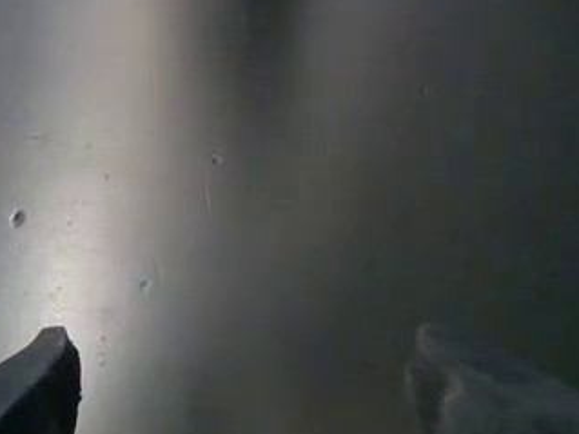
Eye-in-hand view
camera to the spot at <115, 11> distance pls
9.2 inches
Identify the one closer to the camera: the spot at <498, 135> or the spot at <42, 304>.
the spot at <42, 304>
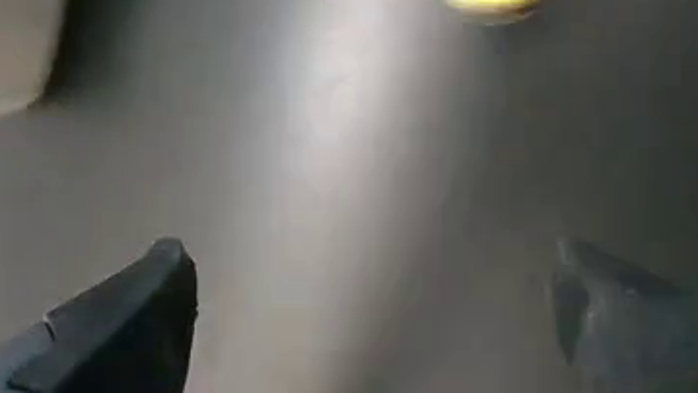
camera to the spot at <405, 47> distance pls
10.8 inches
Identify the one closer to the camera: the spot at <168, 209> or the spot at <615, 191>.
the spot at <615, 191>
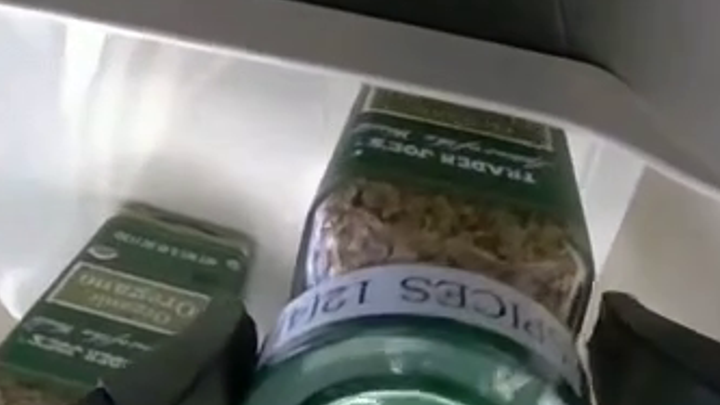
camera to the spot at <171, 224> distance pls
7.5 inches
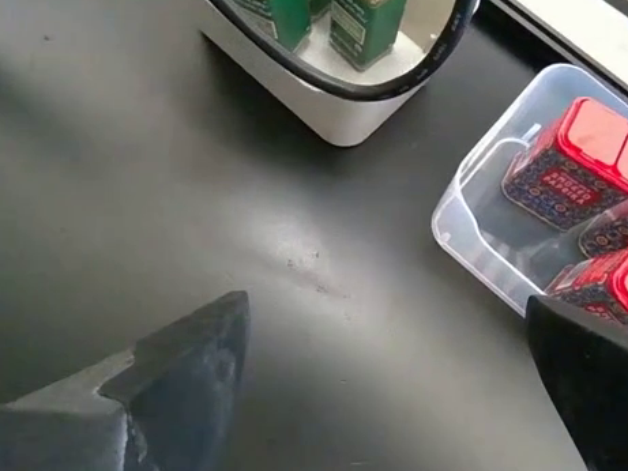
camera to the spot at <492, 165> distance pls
13.7 inches
